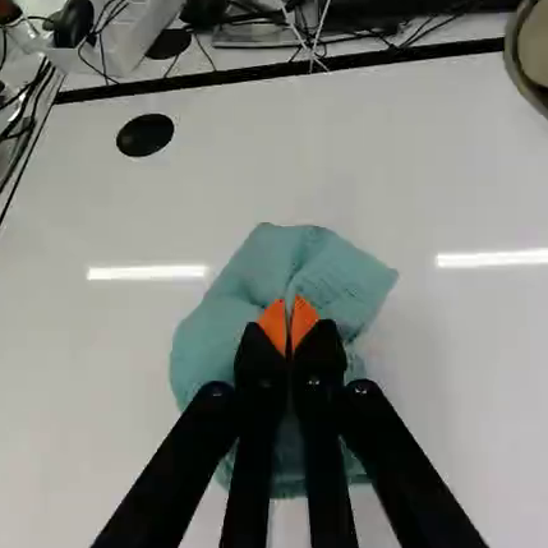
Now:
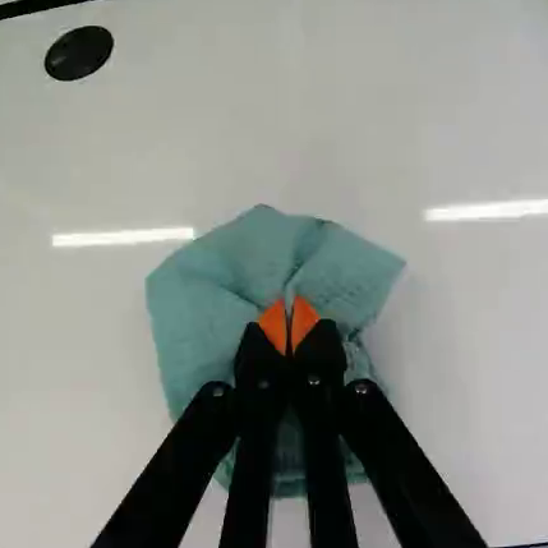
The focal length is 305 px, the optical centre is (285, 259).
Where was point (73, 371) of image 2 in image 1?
[131, 402]
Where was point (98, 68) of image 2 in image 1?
[162, 147]
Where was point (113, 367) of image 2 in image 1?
[165, 400]
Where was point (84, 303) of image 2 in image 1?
[143, 343]
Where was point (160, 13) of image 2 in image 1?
[212, 106]
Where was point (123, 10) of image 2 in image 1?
[182, 102]
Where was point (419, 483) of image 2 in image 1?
on the gripper
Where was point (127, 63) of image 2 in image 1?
[182, 143]
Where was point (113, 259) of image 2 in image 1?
[168, 307]
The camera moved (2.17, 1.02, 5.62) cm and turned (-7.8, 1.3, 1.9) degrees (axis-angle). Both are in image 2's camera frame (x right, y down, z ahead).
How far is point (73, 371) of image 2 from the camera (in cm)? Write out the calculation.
In image 1: (131, 402)
Lens distortion: small
Without the rotation = (131, 402) rotated by (7.8, -1.3, -1.9) degrees = (135, 360)
Disparity in x = 135 - 73 = 62 px
Pixels from centre = 135 - 285 = -150 px
Depth = (focal length * move right - pixels from centre * move ahead) / disparity = (305 * 2.17 - (-150) * 5.62) / 62 = (661.85 - (-843)) / 62 = 1504.85 / 62 = 24.3 cm
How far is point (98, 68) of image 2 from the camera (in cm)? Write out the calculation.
In image 1: (162, 147)
Lens distortion: small
Without the rotation = (162, 147) rotated by (7.8, -1.3, -1.9) degrees = (141, 100)
Disparity in x = 141 - 98 = 43 px
Pixels from centre = 141 - 285 = -144 px
Depth = (focal length * move right - pixels from centre * move ahead) / disparity = (305 * 2.17 - (-144) * 5.62) / 43 = (661.85 - (-809.28)) / 43 = 1471.13 / 43 = 34.2 cm
